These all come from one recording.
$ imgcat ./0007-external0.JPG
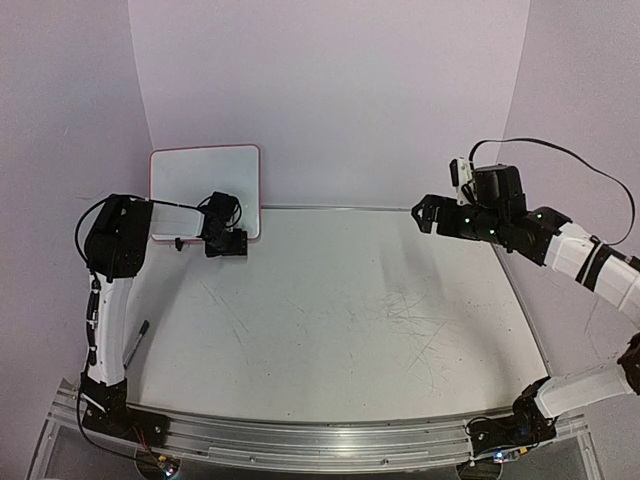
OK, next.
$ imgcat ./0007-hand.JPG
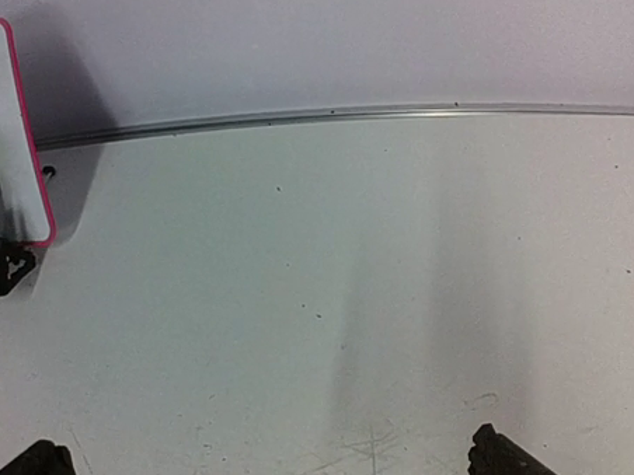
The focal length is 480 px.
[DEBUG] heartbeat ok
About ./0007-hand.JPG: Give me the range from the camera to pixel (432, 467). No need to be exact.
0.34 meters
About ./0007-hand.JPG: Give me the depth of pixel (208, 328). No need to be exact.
0.44 meters
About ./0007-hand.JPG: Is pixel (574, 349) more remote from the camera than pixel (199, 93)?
nope
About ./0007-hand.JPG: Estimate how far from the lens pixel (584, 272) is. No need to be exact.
0.39 meters
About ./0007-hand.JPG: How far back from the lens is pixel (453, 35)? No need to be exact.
0.48 meters
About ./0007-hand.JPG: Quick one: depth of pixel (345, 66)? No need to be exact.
0.54 meters
